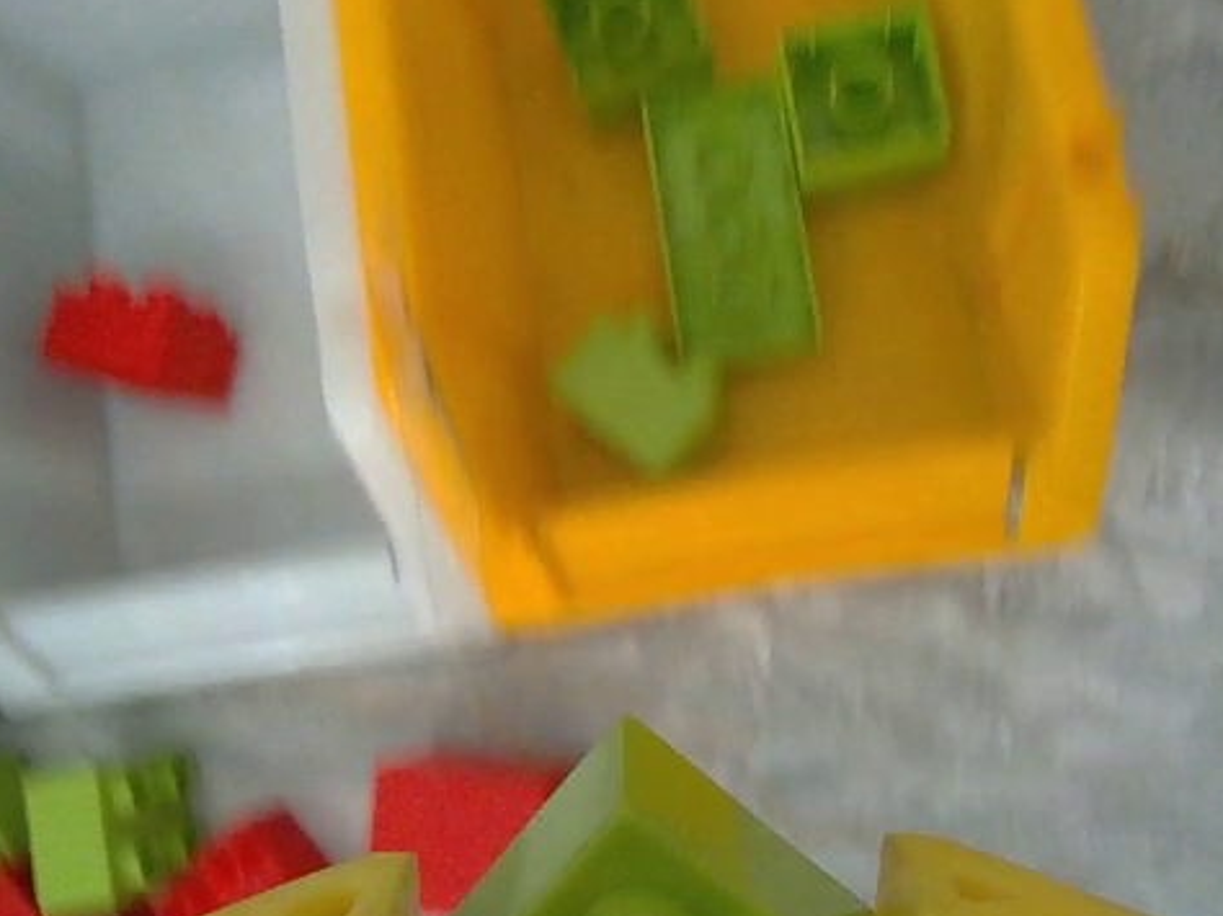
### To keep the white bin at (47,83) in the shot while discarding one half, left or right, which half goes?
Right

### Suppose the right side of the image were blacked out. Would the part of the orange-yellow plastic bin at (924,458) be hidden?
Yes

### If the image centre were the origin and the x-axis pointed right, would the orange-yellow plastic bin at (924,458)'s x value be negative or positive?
Positive

